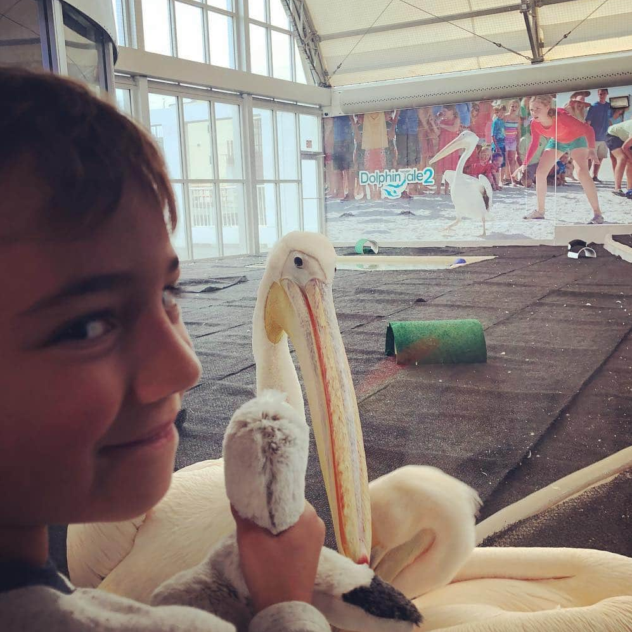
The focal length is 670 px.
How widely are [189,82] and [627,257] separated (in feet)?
20.9

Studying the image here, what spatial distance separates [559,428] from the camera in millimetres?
2244

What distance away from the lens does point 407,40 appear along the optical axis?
11650 mm

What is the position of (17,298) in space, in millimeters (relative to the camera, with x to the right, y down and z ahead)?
(-168, -10, 376)

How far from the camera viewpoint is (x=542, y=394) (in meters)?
2.64

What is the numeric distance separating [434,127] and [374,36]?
188cm

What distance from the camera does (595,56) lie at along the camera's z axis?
35.9 feet

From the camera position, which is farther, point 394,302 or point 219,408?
point 394,302

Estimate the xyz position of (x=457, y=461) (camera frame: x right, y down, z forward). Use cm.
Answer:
(42, 43, 198)

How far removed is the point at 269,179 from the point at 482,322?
8.32 m

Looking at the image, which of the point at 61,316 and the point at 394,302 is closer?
the point at 61,316

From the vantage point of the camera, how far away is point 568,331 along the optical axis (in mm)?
3816

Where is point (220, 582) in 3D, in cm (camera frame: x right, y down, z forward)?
(-9, 24, 59)

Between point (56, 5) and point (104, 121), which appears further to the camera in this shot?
point (56, 5)

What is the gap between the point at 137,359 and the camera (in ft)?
1.40

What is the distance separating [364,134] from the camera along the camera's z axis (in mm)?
12695

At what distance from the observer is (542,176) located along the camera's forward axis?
38.2ft

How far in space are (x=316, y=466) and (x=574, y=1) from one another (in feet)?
35.9

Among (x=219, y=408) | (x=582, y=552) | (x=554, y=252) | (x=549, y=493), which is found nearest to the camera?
(x=582, y=552)

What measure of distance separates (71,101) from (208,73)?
10.2m

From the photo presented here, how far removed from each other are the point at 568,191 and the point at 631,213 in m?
1.06

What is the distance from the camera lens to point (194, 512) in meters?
0.94

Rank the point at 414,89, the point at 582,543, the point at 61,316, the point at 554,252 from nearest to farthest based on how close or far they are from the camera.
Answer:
the point at 61,316, the point at 582,543, the point at 554,252, the point at 414,89
